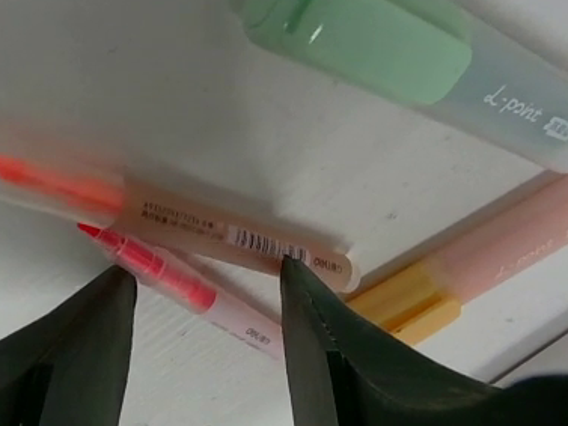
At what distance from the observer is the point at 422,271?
0.631ft

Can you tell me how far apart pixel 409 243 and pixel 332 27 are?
0.314 feet

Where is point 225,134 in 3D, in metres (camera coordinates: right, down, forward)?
(-0.013, -0.018, 0.134)

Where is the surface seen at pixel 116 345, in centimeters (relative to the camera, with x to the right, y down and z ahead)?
(-3.4, 2.7, 11.9)

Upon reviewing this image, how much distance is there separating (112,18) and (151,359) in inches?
4.27

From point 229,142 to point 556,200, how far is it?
114 mm

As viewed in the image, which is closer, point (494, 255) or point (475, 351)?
point (494, 255)

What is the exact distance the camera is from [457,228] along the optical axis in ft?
0.64

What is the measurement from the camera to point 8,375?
77 millimetres

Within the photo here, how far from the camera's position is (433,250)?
197mm

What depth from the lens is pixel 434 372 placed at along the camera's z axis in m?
0.08

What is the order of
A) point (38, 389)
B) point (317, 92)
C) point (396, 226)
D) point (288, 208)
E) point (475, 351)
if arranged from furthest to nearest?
point (475, 351), point (396, 226), point (288, 208), point (317, 92), point (38, 389)

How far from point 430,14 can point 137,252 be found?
0.08m

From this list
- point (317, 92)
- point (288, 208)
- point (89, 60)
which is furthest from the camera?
point (288, 208)

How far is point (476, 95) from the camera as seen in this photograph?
0.451 ft

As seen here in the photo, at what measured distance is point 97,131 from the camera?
4.71 inches

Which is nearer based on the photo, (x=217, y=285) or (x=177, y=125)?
(x=177, y=125)

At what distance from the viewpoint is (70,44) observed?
105 millimetres

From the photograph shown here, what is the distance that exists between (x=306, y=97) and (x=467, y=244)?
0.284ft

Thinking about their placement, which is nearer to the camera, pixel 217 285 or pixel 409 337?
pixel 217 285

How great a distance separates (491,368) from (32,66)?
248 millimetres

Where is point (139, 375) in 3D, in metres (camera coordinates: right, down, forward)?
(-0.045, 0.050, 0.182)

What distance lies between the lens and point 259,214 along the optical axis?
0.509 feet
